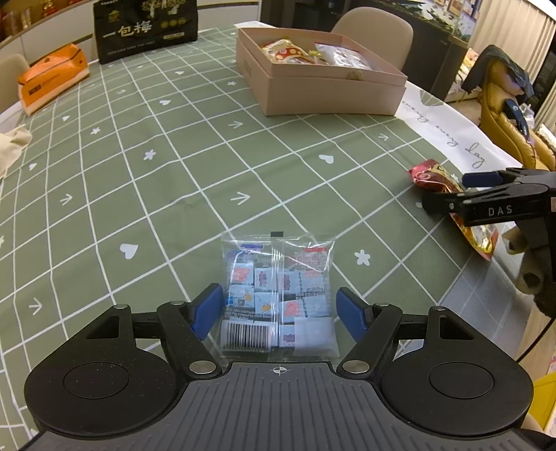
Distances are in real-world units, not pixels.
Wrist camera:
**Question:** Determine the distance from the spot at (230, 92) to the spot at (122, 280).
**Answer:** About 26.8 cm

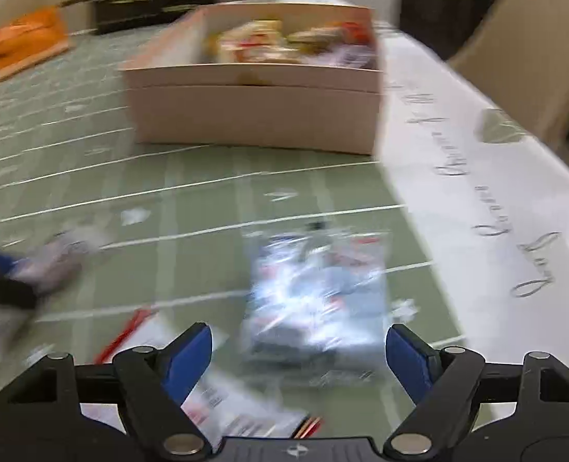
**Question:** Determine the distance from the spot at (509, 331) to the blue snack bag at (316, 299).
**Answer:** About 10.8 cm

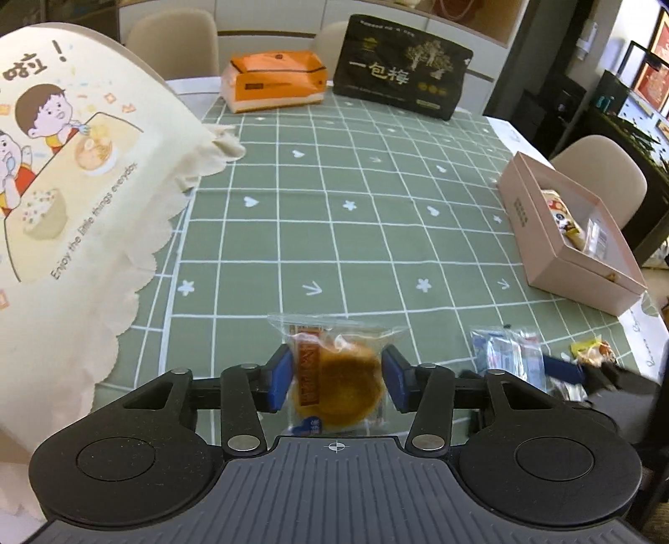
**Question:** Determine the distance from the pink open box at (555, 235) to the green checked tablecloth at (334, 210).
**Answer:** About 23.1 cm

